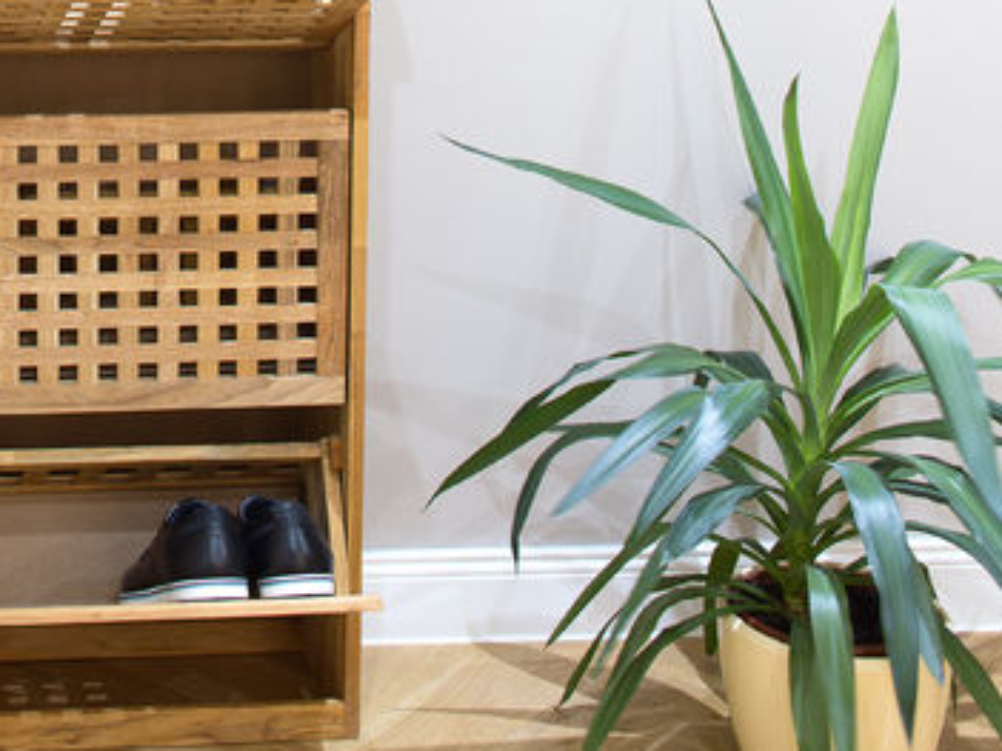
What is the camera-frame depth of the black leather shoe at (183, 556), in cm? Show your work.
Edge pixels: (119, 584), (249, 583)
Actual size across the view ≈ 14.9 cm
Size in the image = √((249 - 119)² + (584 - 583)²) = 130 px
Focal length ≈ 1990 px
Depth = focal length × actual size / size in the image = 1990 × 14.9 / 130 = 228.1 cm
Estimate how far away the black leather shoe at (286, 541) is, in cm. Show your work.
Edge pixels: (286, 499), (286, 599)
Actual size across the view ≈ 11.3 cm
Size in the image = 599 - 499 = 100 px
Depth = focal length × actual size / size in the image = 1990 × 11.3 / 100 = 224.9 cm
